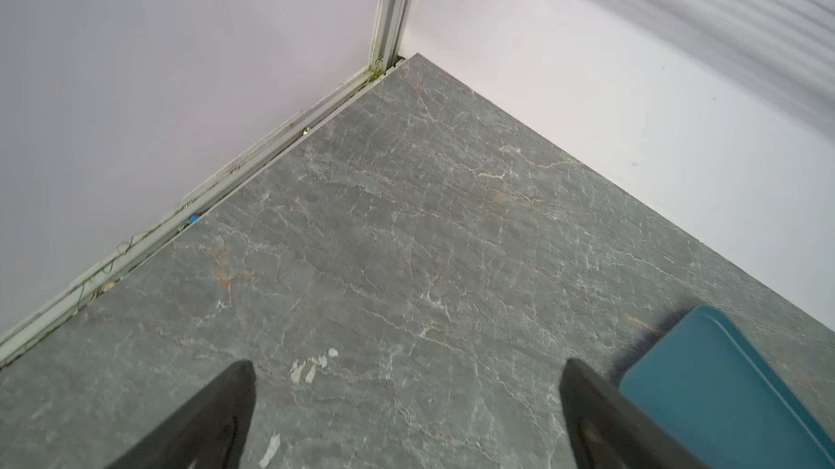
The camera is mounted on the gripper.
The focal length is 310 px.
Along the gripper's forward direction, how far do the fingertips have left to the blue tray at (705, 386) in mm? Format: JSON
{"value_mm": 137}

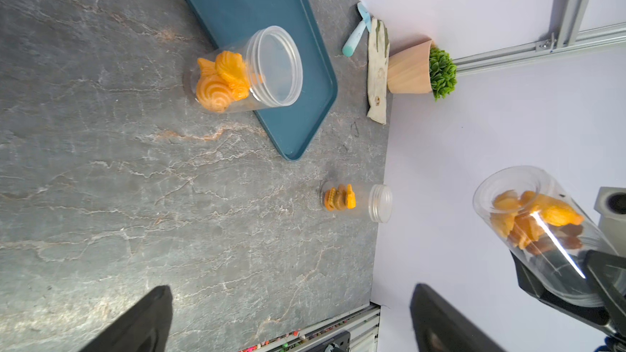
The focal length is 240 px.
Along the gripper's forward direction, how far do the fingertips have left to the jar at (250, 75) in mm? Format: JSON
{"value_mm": 148}

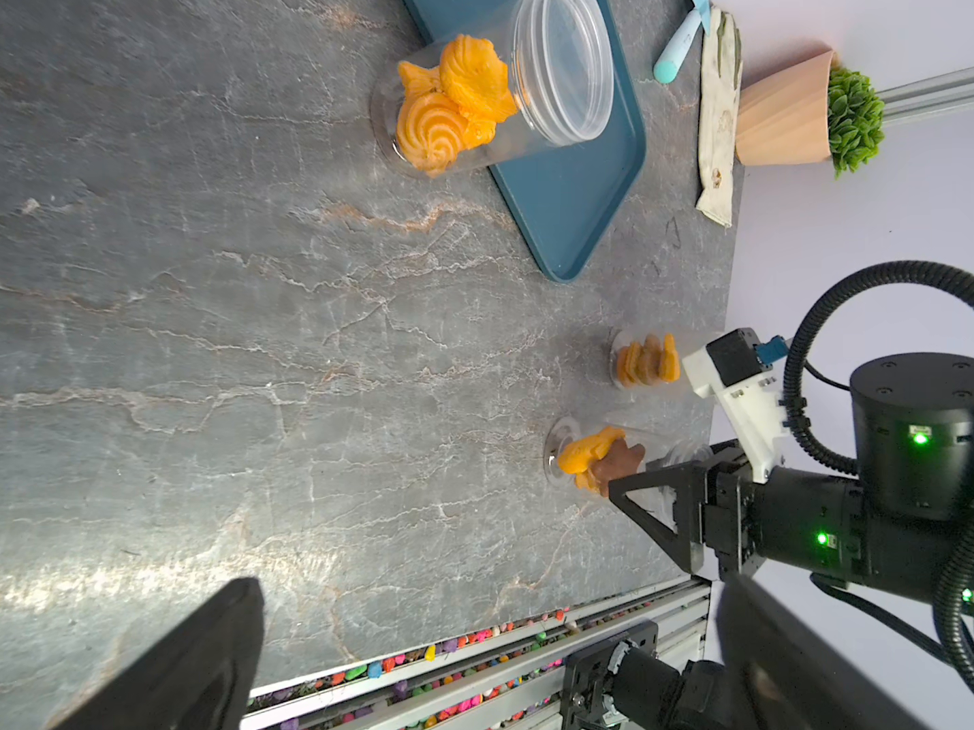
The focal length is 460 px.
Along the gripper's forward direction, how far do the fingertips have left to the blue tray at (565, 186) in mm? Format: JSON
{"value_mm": 347}

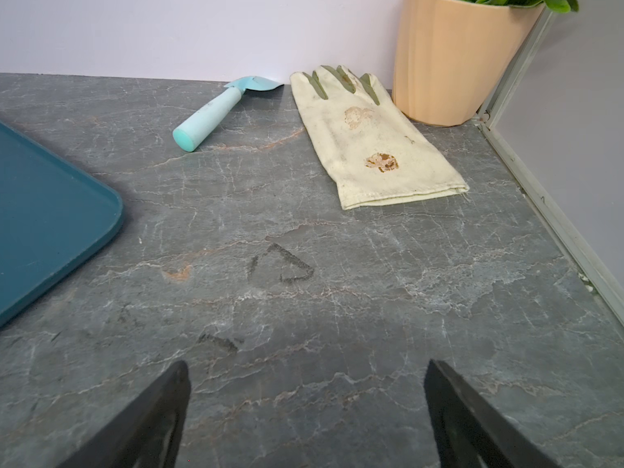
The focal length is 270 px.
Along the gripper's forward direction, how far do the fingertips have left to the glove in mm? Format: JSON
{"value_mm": 216}

